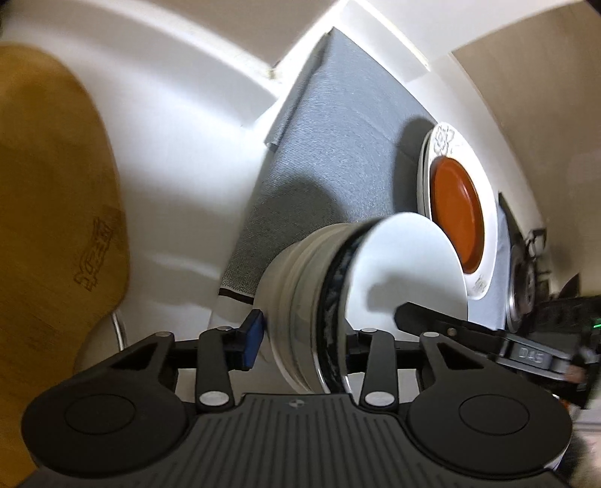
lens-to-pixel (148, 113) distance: 16 centimeters.
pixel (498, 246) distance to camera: 44 centimeters.
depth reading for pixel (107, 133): 14 centimeters.
